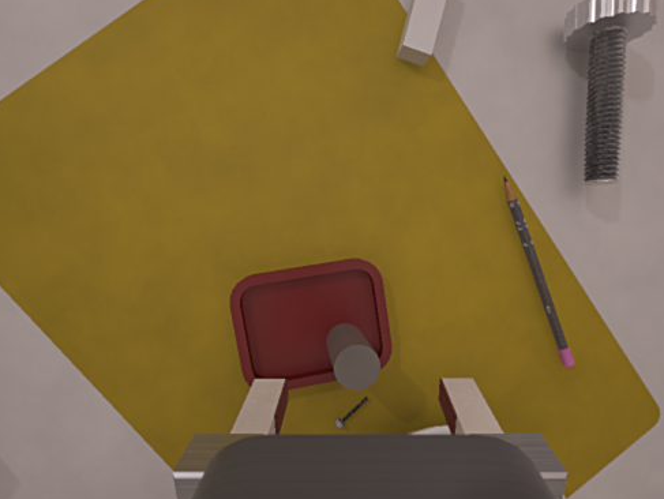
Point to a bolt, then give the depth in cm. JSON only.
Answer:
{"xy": [342, 420], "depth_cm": 25.0}

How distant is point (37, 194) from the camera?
0.771ft

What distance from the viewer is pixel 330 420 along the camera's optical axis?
0.25 m

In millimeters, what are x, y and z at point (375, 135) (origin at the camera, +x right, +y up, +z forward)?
(29, 72, 252)

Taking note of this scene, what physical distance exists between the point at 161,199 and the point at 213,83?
0.08 m

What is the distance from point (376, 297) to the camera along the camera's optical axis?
9.56 inches

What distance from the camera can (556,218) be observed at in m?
0.27

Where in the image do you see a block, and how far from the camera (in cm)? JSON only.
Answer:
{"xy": [426, 11], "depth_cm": 23.8}

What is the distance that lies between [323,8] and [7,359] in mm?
288

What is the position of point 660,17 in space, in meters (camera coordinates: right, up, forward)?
(0.229, 0.161, 0.270)

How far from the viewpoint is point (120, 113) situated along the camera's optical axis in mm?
238

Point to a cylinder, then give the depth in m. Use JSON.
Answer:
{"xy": [352, 357], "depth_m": 0.199}

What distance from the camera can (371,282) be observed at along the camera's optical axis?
0.25 meters

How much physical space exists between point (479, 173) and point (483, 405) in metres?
0.17

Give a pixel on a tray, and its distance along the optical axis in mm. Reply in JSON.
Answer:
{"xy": [304, 319], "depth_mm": 248}

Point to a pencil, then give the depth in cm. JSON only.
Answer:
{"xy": [539, 276], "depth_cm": 25.8}

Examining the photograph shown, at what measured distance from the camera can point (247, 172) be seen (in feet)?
0.81

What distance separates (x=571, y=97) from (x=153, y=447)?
1.197ft

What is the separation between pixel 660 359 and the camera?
10.95 inches
